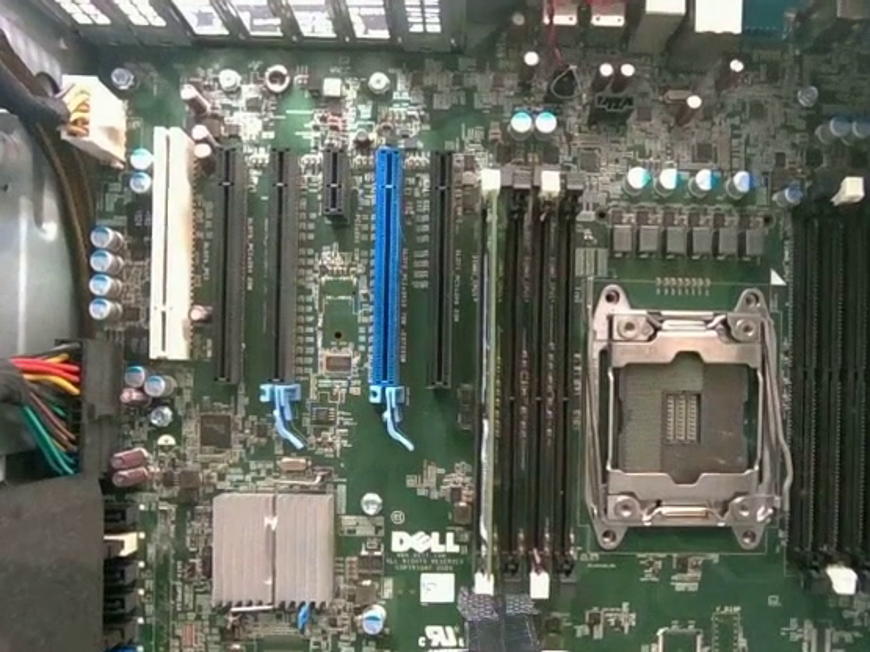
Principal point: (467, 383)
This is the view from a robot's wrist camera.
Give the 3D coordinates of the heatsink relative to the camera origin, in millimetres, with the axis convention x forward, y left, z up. (234, 73, -64)
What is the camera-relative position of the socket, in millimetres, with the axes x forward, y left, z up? (242, -87, -10)
